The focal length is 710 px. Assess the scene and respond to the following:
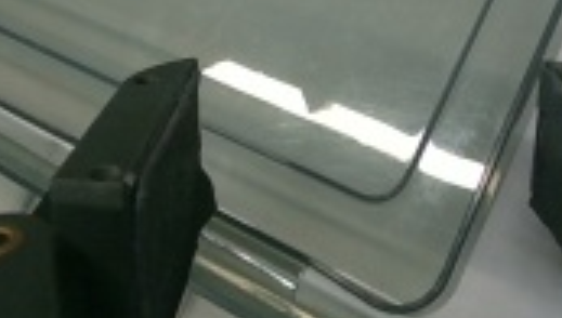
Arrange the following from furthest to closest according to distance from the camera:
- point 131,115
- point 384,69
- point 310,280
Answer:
point 384,69, point 310,280, point 131,115

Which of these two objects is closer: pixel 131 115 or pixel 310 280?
pixel 131 115

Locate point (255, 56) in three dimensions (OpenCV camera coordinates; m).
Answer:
(-0.005, -0.020, 0.136)

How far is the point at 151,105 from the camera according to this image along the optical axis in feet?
0.276

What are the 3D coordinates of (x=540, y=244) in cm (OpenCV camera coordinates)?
(4.4, 1.4, 12.0)

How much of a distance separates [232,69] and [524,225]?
2.36 inches

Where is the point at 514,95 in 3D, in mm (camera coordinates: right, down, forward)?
(34, -9, 100)

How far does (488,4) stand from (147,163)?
2.89 inches

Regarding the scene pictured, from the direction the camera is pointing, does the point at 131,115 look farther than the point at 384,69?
No

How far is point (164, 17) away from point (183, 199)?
6.9 cm

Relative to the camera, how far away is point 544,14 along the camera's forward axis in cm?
11.2

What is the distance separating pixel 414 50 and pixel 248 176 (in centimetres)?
3.8

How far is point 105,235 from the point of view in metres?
0.068

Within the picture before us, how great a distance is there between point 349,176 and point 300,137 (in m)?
0.012

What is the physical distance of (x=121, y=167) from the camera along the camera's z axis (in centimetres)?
7.0

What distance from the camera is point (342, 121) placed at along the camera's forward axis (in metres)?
0.128

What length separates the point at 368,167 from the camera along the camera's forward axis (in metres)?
0.125

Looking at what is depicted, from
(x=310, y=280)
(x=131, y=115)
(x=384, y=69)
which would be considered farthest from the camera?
(x=384, y=69)

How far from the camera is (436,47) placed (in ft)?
0.405

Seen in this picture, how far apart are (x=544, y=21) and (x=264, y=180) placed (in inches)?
2.23

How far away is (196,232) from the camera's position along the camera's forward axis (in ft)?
0.296

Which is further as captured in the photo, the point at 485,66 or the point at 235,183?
the point at 235,183

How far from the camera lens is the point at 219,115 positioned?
13.1 centimetres
